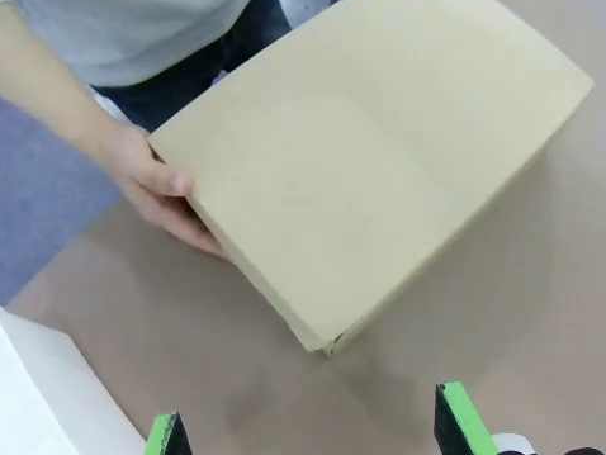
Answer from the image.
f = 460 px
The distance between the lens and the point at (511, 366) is thirty-nine centimetres.
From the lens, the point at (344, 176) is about thirty-three centimetres away.
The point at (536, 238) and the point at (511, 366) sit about thirteen centimetres from each other.
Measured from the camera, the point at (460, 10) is thirty-eight centimetres away.
